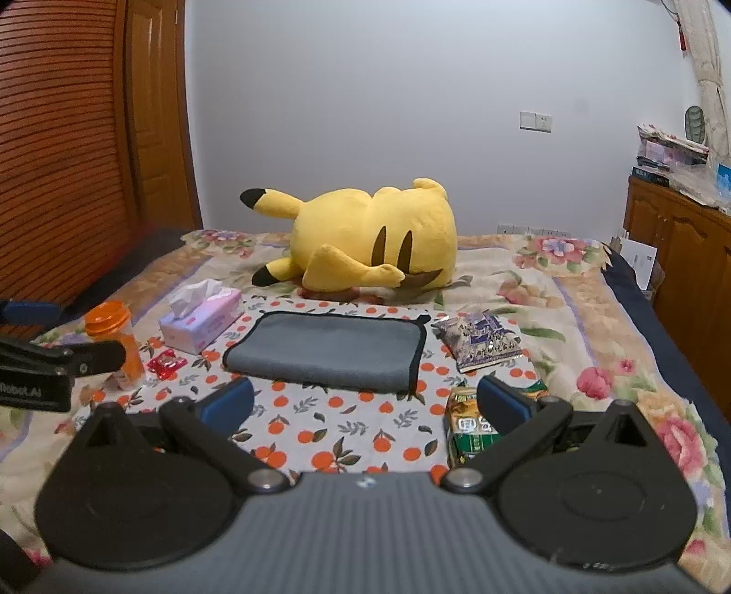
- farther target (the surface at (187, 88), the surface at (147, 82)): The surface at (187, 88).
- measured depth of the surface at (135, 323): 2 ft.
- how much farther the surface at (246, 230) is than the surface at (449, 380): 5 ft.
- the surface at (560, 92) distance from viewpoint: 4 ft.
